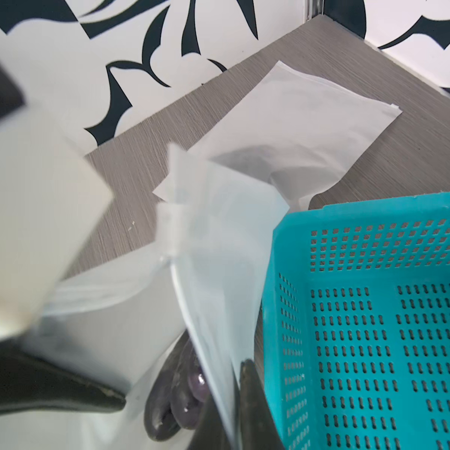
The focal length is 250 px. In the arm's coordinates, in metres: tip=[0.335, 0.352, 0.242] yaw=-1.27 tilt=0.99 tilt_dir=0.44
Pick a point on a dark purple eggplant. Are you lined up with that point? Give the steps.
Dark purple eggplant: at (186, 407)
Where the gripper would land if lowered vertically: (246, 371)
Offset right in the image ~ -0.083 m
Offset up in the image ~ -0.024 m
Image right, in the arm's axes = (cos(yaw), sin(yaw)) = (cos(-1.27), sin(-1.27)) = (0.296, -0.955)
Image up, in the arm's axes = (-sin(yaw), cos(yaw)) = (0.955, 0.296)
Move = offset right * image right + offset up * image up = -0.083 * (0.296, -0.955) + (-0.024) * (0.955, 0.296) = (-0.047, 0.072) m
Goal = tip + move = (0.335, 0.352) + (-0.047, 0.072) = (0.288, 0.424) m
Distance to move = sqrt((-0.047)**2 + 0.072**2) = 0.086 m
Lined up (within 0.02 m)? 0.086 >= 0.02, so no
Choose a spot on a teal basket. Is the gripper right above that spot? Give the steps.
Teal basket: at (441, 311)
Where the gripper would land if lowered vertically: (246, 371)
Offset right in the image ~ 0.177 m
Offset up in the image ~ 0.060 m
Image right, in the arm's axes = (cos(yaw), sin(yaw)) = (cos(-1.27), sin(-1.27)) = (0.296, -0.955)
Image up, in the arm's axes = (-sin(yaw), cos(yaw)) = (0.955, 0.296)
Move = offset right * image right + offset up * image up = 0.177 * (0.296, -0.955) + 0.060 * (0.955, 0.296) = (0.110, -0.151) m
Goal = tip + move = (0.335, 0.352) + (0.110, -0.151) = (0.445, 0.201) m
Distance to move = sqrt(0.110**2 + (-0.151)**2) = 0.187 m
Lined up (within 0.02 m)? 0.187 >= 0.02, so no
